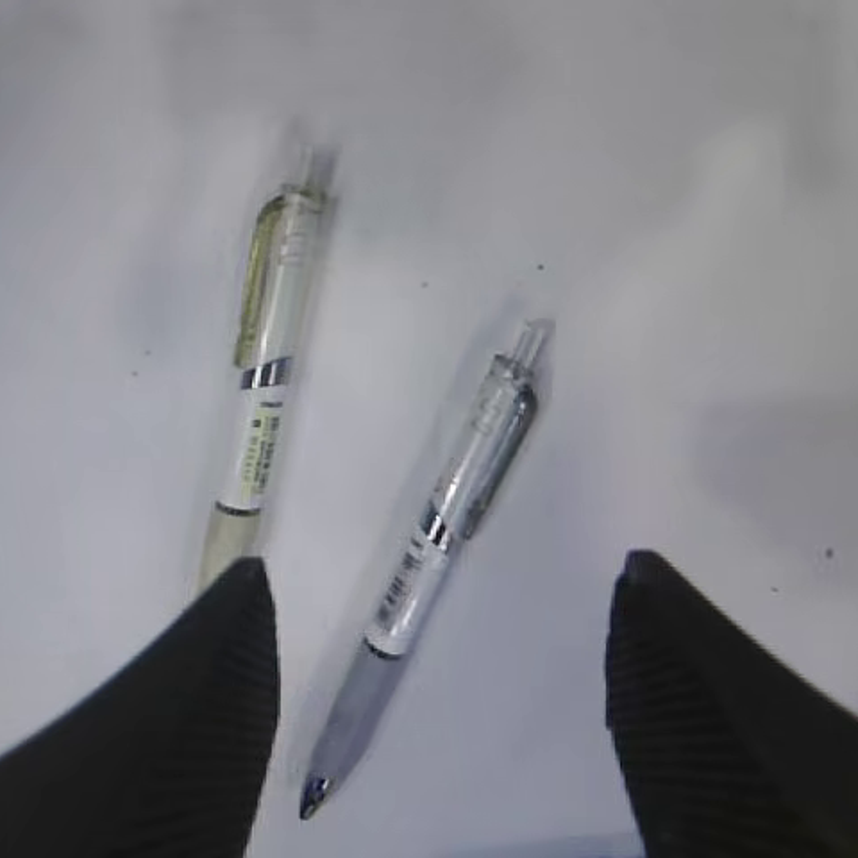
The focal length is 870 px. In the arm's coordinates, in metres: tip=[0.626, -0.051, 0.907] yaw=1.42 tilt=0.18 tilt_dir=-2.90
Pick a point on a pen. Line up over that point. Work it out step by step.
Pen: at (503, 412)
Spot straight below the gripper: (457, 382)
Error right in the picture: about 0.012 m
Error up in the picture: about -0.005 m
Picture right, in the arm's axes = (cos(yaw), sin(yaw)) = (cos(1.42), sin(1.42)) = (0.150, 0.989)
Picture up, in the arm's axes = (-sin(yaw), cos(yaw)) = (-0.989, 0.150)
Move = error right * picture right + error up * picture up = 0.012 * (0.150, 0.989) + (-0.005) * (-0.989, 0.150) = (0.007, 0.011) m
Goal = tip + move = (0.626, -0.051) + (0.007, 0.011) = (0.633, -0.040) m
Distance to move = sqrt(0.007^2 + 0.011^2) = 0.013 m
Lined up before moving (within 0.02 m)? 0.013 < 0.02, so yes
